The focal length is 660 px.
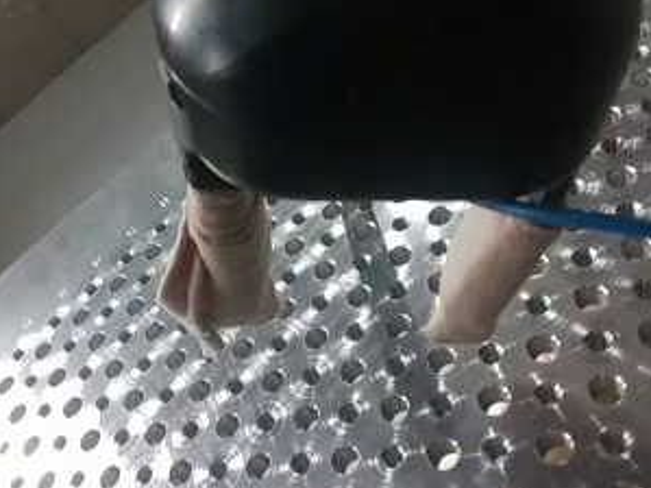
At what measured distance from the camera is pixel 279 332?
8.84 inches

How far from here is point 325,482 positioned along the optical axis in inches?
7.18

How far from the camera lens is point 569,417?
165 mm

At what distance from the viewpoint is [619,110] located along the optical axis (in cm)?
22.1

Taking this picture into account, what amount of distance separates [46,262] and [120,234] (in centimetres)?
4.2

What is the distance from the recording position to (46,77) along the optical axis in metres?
2.282

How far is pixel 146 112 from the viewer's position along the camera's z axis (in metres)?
1.838

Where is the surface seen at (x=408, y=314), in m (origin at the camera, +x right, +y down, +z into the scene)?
(0.026, 0.022, 0.206)

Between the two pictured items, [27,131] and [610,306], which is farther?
[27,131]

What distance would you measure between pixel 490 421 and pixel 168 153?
0.710 ft

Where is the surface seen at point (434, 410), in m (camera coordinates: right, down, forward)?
(0.030, 0.046, 0.182)

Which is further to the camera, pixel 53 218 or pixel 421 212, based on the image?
pixel 53 218

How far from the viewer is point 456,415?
179 millimetres

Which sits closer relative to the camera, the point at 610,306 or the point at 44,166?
the point at 610,306

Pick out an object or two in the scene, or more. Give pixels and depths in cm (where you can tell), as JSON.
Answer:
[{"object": "thin metal post", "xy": [375, 253], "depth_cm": 22.8}, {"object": "cable", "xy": [647, 232]}]

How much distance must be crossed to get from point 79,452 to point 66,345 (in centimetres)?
5.5

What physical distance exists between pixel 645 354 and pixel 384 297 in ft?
0.258

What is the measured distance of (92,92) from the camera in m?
2.068
